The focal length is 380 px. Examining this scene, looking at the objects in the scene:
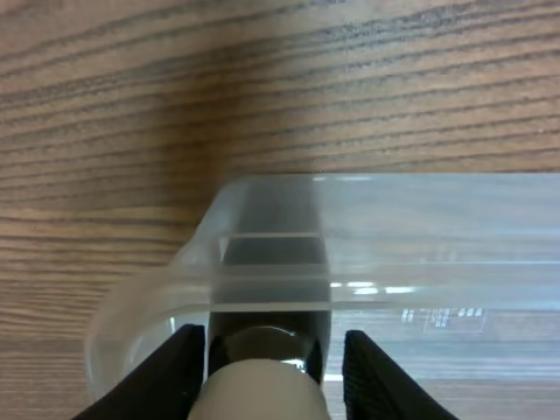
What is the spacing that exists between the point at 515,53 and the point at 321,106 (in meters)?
0.076

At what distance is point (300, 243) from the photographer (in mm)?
173

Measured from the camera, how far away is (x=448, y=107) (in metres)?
0.152

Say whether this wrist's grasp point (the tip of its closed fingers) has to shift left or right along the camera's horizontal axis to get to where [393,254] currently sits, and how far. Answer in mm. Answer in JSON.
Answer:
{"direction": "right", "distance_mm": 55}

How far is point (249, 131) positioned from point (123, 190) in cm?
6.1

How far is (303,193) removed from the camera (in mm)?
164

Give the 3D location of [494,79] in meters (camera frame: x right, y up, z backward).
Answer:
(0.084, 0.051, -0.149)

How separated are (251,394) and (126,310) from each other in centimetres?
14.0

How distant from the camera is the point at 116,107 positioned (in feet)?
0.492

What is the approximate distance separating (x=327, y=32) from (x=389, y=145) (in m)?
0.051

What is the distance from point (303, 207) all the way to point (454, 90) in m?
0.076

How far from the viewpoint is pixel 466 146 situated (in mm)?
158

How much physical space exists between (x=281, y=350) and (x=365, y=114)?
10.7 centimetres

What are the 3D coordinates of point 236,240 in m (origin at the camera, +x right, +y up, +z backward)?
(-0.020, -0.014, -0.171)

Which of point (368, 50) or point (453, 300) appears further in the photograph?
point (453, 300)

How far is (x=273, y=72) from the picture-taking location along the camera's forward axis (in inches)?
5.76

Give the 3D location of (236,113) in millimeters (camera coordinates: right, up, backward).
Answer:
(-18, 38, -152)

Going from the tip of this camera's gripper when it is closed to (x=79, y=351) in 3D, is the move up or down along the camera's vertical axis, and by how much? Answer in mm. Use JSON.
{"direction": "down", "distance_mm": 40}

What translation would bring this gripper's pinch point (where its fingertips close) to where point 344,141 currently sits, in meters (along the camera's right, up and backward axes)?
(0.029, 0.062, -0.062)

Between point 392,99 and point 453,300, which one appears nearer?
point 392,99

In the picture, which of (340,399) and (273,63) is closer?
(273,63)

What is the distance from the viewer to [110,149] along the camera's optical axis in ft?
0.512

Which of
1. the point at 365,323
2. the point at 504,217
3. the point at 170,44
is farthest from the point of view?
the point at 365,323

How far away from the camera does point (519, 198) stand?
166 millimetres

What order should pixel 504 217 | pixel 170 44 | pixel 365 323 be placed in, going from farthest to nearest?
1. pixel 365 323
2. pixel 504 217
3. pixel 170 44

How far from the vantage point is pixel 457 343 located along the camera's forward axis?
19.6cm

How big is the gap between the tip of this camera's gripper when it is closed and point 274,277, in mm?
82
